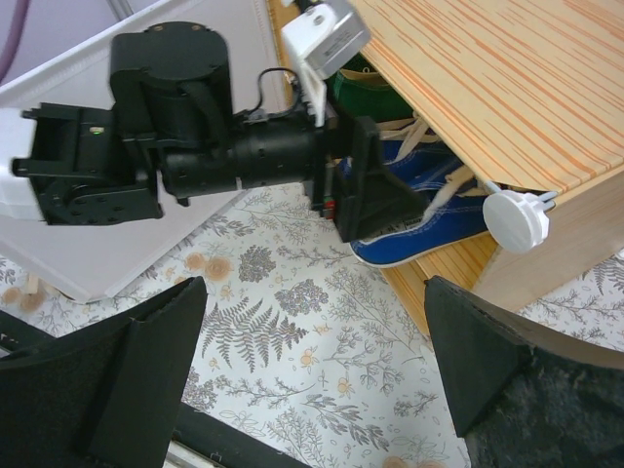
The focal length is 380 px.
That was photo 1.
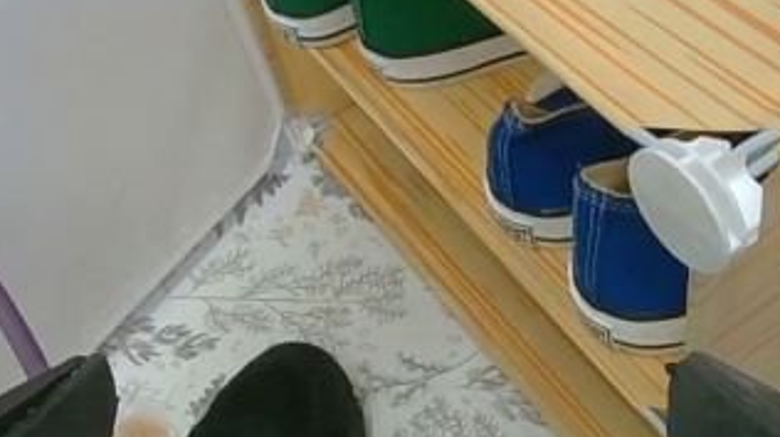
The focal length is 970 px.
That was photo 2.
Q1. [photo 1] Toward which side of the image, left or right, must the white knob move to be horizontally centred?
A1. left

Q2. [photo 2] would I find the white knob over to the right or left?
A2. right

